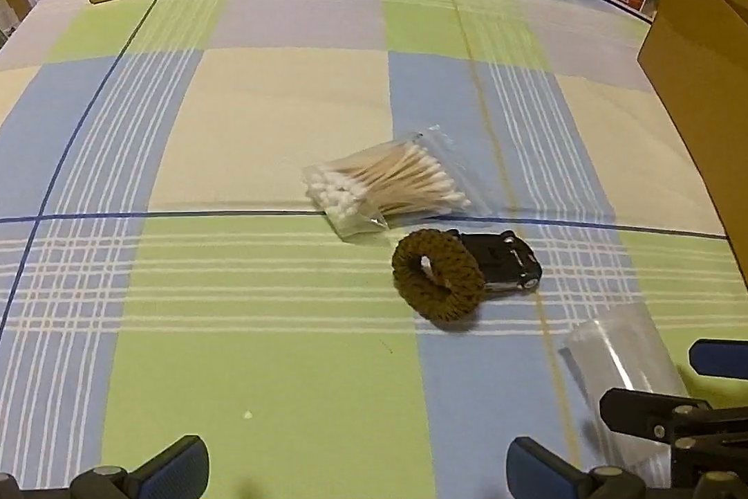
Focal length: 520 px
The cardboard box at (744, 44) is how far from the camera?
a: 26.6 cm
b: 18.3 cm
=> a
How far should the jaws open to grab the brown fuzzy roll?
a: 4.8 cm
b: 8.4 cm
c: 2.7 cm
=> a
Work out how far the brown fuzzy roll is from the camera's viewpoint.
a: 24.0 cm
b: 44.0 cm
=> a
